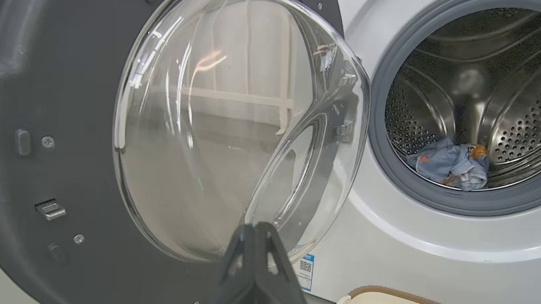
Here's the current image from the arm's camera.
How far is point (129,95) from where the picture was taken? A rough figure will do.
22 cm
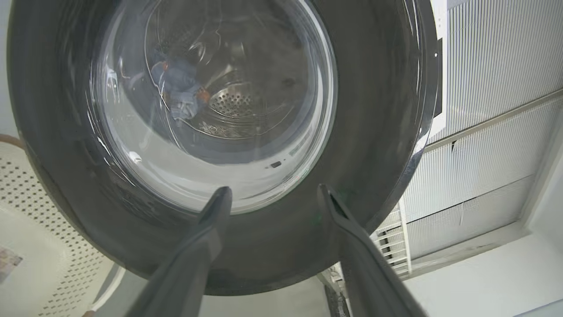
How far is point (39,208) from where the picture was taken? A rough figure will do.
37 cm
